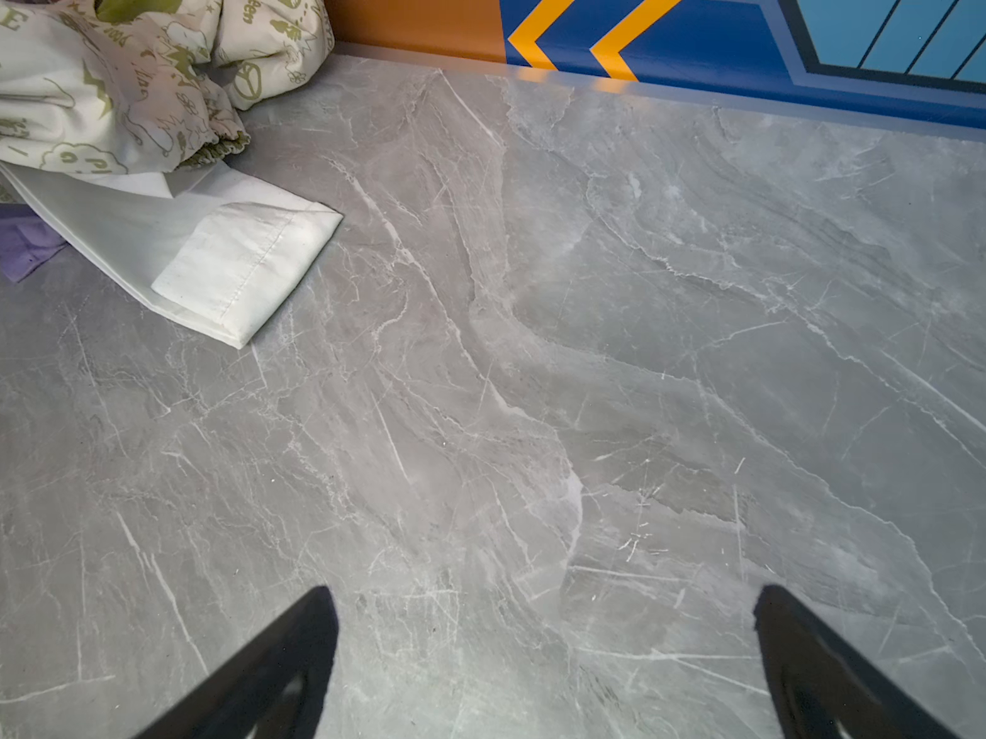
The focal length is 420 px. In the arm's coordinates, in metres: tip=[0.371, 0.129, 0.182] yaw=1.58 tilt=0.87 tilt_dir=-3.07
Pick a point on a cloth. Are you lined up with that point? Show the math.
Cloth: pixel (87, 90)
Spot straight below the gripper: (561, 575)
Gap right in the image: about -0.300 m
Gap up in the image: about 0.272 m
Image right, in the arm's axes = (cos(yaw), sin(yaw)) = (cos(1.58), sin(1.58)) = (-0.009, 1.000)
Image up, in the arm's axes = (-sin(yaw), cos(yaw)) = (-1.000, -0.009)
Move = gap right * image right + gap up * image up = -0.300 * (-0.009, 1.000) + 0.272 * (-1.000, -0.009) = (-0.269, -0.302) m
Target = tip + move = (0.371, 0.129) + (-0.269, -0.302) = (0.102, -0.173) m
Distance to move = sqrt((-0.269)^2 + (-0.302)^2) = 0.404 m
Lined up (within 0.02 m)? 0.404 >= 0.02, so no
